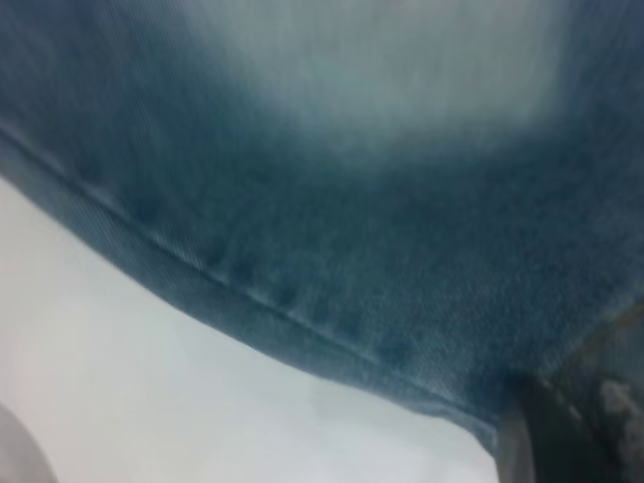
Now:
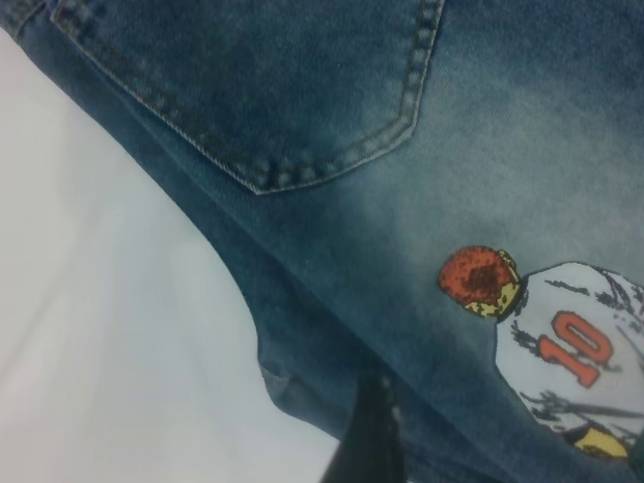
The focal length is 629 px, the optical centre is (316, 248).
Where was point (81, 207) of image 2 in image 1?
out of view
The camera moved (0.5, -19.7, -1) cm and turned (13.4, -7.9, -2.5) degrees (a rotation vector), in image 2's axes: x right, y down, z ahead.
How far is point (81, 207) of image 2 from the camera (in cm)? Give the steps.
In image 1: out of view, so can't triangulate
Estimated depth ≈ 27.7 cm
